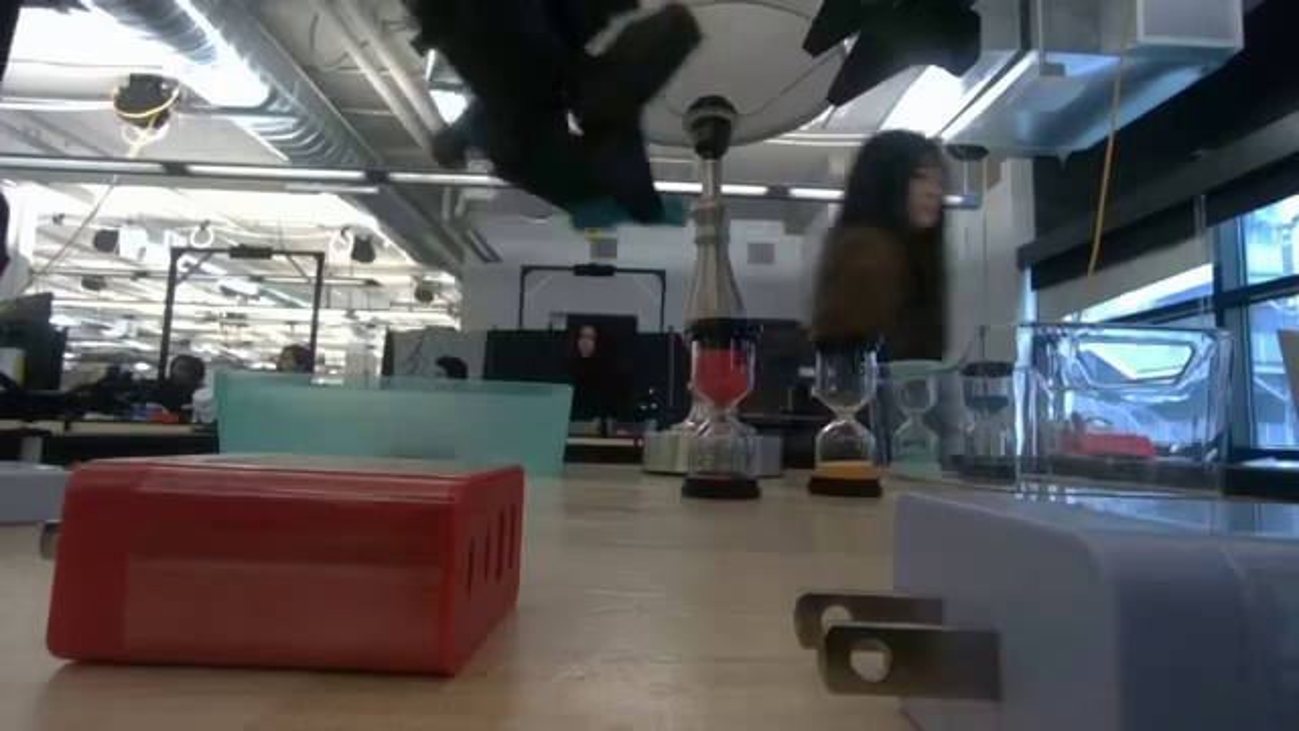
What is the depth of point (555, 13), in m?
0.325
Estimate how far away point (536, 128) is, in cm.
37.6
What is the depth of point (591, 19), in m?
0.329
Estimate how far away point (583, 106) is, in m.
0.289
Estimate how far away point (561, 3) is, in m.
0.318
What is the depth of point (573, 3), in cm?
32.1
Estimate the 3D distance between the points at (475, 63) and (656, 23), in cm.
9.1
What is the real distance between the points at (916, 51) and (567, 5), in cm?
23.1
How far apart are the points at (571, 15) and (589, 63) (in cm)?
6.2
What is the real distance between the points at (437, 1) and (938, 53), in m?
0.304
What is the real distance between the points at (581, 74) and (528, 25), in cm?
4.9
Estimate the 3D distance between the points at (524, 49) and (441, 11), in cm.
3.9
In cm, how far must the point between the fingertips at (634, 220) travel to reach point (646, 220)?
2.0
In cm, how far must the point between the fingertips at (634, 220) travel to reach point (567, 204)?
4.0
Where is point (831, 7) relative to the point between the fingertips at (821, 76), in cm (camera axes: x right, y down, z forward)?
-0.5, -2.0, -4.2
